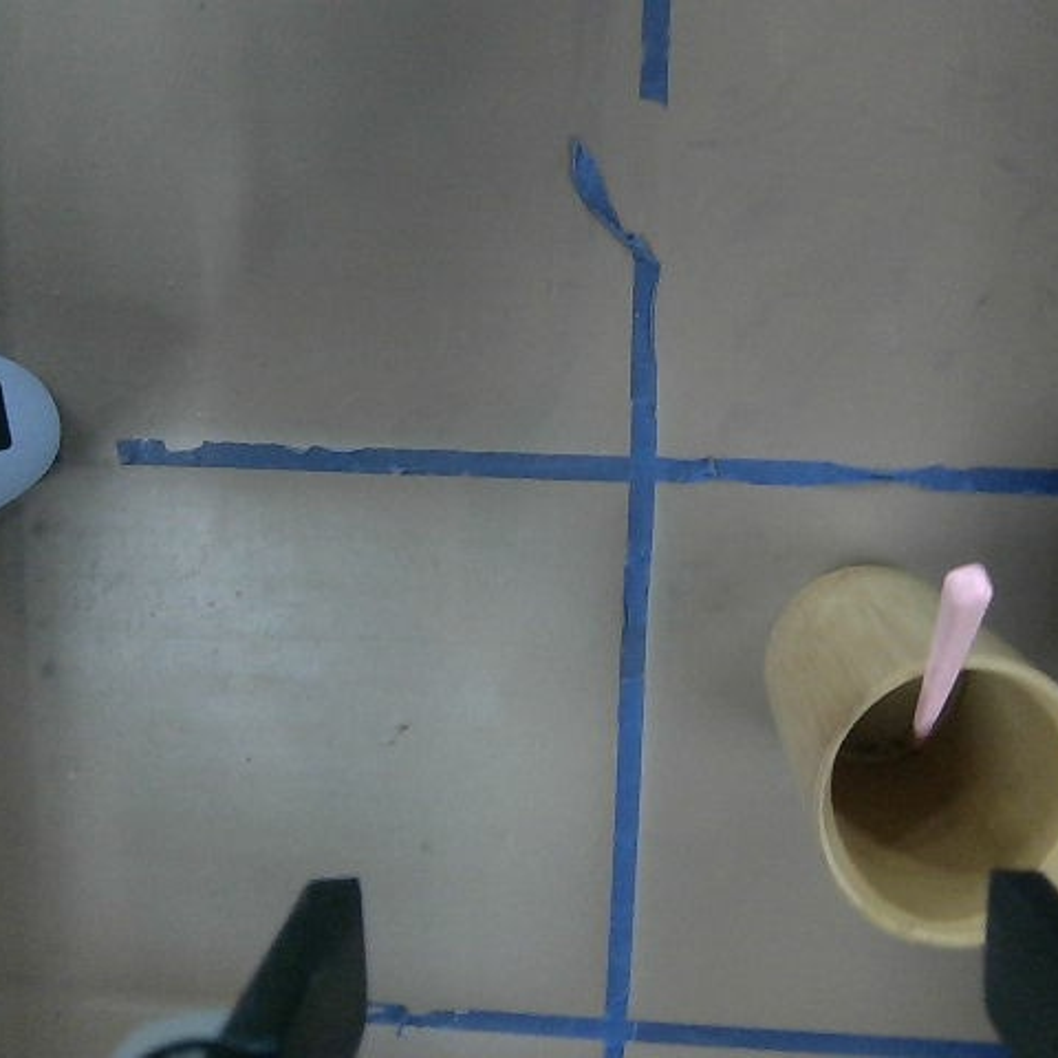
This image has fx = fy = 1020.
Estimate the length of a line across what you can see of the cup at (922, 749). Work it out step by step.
True span ≈ 7.5 cm
Edges: (807, 807), (1055, 683)
Span in the image = √((1055 - 807)² + (807 - 683)²) = 277 px
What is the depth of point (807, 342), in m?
0.384
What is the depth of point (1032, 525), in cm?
39.0
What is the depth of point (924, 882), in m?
0.320
